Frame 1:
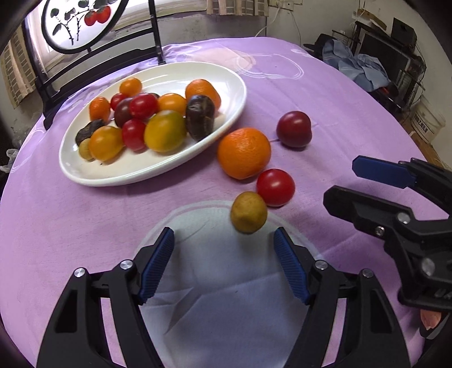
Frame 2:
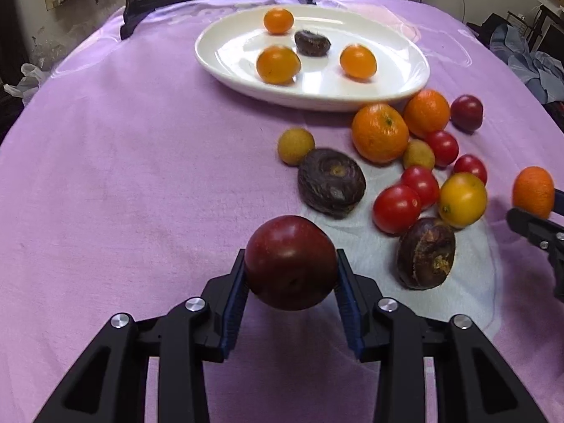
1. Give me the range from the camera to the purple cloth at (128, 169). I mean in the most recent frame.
6.7 inches.
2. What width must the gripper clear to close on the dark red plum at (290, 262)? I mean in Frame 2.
1.5 inches.
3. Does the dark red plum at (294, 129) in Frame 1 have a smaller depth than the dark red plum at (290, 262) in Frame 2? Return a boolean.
False
